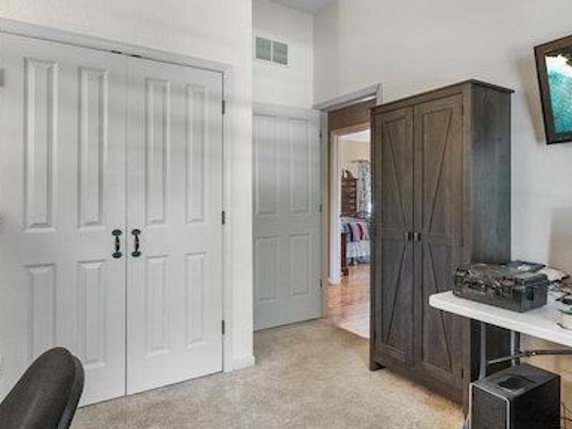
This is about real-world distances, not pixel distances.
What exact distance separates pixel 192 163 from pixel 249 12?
1.25 m

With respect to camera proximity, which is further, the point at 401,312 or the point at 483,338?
the point at 401,312

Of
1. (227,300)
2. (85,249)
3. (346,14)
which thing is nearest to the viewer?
(85,249)

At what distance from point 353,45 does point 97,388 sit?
3385 mm

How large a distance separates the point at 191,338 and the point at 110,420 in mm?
676

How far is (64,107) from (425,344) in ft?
8.74

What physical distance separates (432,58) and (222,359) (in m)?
2.72

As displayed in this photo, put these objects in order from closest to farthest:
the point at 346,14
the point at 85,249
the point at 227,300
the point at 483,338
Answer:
1. the point at 483,338
2. the point at 85,249
3. the point at 227,300
4. the point at 346,14

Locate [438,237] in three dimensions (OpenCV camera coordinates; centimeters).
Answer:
(96, 14, 251)

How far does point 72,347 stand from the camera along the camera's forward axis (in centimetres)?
250

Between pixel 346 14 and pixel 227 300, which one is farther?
pixel 346 14

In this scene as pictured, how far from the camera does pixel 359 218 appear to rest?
26.9 ft

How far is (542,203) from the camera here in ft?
7.72

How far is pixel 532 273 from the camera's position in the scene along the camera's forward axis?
78.1 inches

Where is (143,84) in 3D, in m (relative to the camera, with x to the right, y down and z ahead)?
(-0.93, -0.86, 2.67)

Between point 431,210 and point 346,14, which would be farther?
point 346,14

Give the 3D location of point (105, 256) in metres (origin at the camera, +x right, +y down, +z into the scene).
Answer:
(-1.11, 0.26, 2.58)

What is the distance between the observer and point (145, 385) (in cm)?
273

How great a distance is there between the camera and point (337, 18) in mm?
3888

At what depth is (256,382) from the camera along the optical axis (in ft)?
9.32

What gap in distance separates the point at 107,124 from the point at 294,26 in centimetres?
240

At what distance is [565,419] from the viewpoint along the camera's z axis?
7.45 ft

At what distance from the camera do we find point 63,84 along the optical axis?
7.98ft
